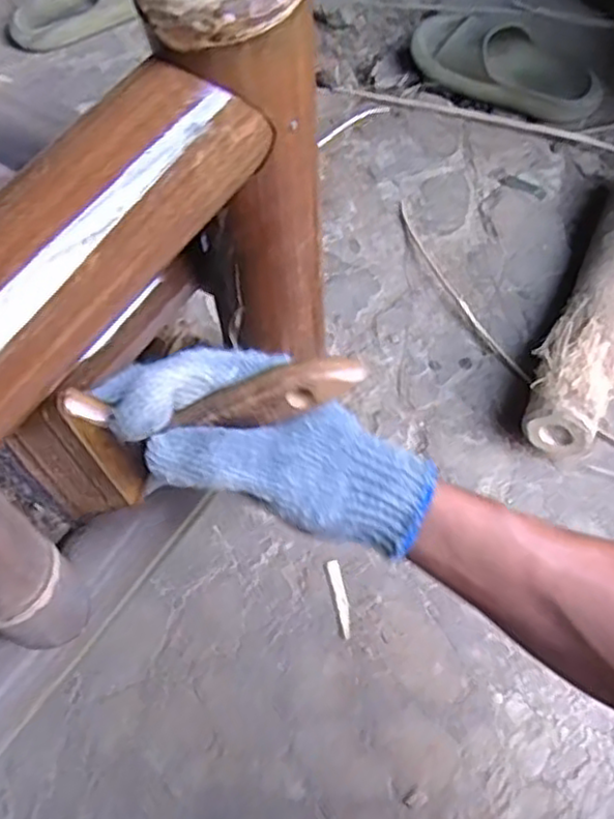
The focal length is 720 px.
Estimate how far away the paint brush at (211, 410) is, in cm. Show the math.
Edge pixels: (65, 514), (359, 361)
True size across the line of sight ≈ 15.5 cm
Size in the image = √((359 - 65)² + (514 - 361)²) = 331 px
Distance = focal length × true size / size in the image = 720 × 15.5 / 331 = 33.7 cm
